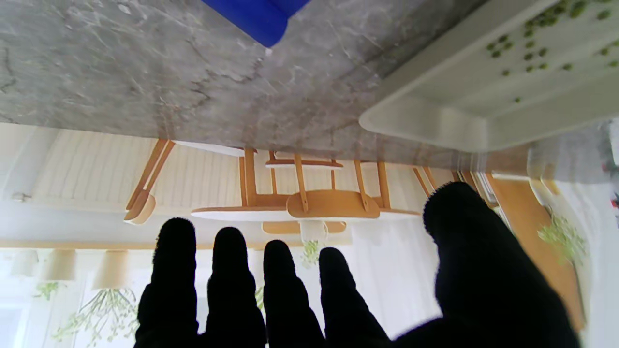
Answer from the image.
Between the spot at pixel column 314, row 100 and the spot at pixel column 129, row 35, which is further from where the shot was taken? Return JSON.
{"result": "spot at pixel column 314, row 100"}
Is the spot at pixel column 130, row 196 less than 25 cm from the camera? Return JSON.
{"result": false}
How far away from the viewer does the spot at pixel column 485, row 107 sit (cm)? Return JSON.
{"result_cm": 31.1}
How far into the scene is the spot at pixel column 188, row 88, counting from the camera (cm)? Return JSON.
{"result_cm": 28.4}
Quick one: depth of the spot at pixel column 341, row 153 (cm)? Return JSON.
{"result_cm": 49.9}
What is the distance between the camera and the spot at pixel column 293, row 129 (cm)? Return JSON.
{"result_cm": 39.0}
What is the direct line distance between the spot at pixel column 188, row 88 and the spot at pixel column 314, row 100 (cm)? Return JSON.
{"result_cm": 13.9}
